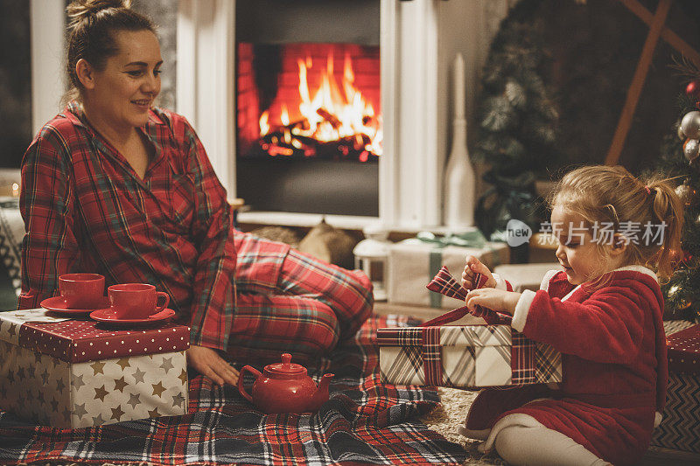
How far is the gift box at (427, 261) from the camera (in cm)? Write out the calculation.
Endpoints: (387, 254), (508, 261)
True size: about 33.7 cm
Apparent size = sqrt((508 - 387)^2 + (261 - 254)^2) = 121 px
Focal length: about 1400 px
Depth = focal length * true size / apparent size = 1400 * 33.7 / 121 = 389.9 cm
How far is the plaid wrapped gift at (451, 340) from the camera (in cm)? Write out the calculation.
Endpoints: (379, 355), (561, 355)
True size: about 32.7 cm
Apparent size = 561 - 379 = 182 px
Depth = focal length * true size / apparent size = 1400 * 32.7 / 182 = 251.5 cm
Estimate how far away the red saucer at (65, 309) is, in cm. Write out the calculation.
Endpoints: (40, 305), (108, 306)
True size: about 13.2 cm
Apparent size = sqrt((108 - 40)^2 + (306 - 305)^2) = 68 px
Depth = focal length * true size / apparent size = 1400 * 13.2 / 68 = 271.8 cm
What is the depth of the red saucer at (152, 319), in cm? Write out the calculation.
Endpoints: (90, 316), (174, 316)
True size: about 16.0 cm
Apparent size = 174 - 90 = 84 px
Depth = focal length * true size / apparent size = 1400 * 16.0 / 84 = 266.7 cm
